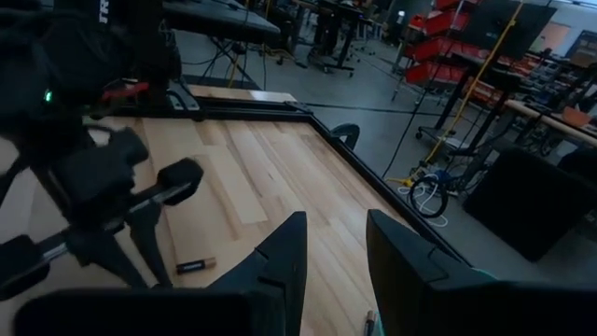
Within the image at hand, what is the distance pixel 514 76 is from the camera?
8.400 feet

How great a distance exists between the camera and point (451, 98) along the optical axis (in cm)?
326.2

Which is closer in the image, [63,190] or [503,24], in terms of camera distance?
[63,190]

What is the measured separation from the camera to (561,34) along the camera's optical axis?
408.2 cm

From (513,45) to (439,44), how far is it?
122.5 cm

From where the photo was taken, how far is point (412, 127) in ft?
11.81

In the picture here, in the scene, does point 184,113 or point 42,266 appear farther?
point 184,113

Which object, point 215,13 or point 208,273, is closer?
point 208,273

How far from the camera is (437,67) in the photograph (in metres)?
3.48

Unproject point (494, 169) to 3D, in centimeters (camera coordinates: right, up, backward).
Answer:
(143.5, 0.0, -223.7)

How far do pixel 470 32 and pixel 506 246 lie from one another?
7.025 feet

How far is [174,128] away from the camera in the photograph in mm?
579

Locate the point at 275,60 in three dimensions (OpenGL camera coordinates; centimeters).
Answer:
(-35.3, 151.5, -421.6)

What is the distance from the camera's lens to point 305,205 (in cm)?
50.0

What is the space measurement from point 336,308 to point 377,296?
29.3 cm

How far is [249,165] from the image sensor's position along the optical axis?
54.8 centimetres

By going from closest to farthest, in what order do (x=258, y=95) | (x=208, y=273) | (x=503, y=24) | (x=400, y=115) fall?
(x=208, y=273) → (x=258, y=95) → (x=503, y=24) → (x=400, y=115)

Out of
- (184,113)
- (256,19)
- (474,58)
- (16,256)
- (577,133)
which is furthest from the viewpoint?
(474,58)

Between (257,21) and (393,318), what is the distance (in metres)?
1.02

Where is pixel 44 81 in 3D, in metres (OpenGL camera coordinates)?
(-0.192, 0.065, -0.224)

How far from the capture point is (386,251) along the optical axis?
0.262ft

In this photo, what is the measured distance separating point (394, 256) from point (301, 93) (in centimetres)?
343.2

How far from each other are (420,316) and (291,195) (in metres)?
0.45
